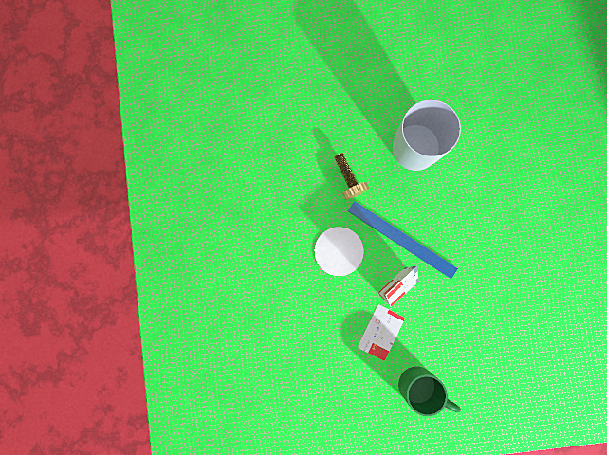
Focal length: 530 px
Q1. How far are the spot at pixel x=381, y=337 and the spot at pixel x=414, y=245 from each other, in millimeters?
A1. 176

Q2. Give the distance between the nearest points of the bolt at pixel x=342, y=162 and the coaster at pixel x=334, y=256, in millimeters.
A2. 50

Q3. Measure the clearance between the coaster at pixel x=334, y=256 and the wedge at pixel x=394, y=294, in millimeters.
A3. 58

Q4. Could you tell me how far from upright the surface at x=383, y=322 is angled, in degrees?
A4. 90

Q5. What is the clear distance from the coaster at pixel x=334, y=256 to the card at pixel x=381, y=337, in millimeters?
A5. 75

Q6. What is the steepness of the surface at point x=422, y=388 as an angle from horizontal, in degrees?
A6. 0

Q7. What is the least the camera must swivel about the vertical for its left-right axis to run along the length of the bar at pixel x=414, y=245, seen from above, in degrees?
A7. 34

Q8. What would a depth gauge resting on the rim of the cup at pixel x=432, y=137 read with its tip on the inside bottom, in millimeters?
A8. 125

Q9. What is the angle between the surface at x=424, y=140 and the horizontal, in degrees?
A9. 0

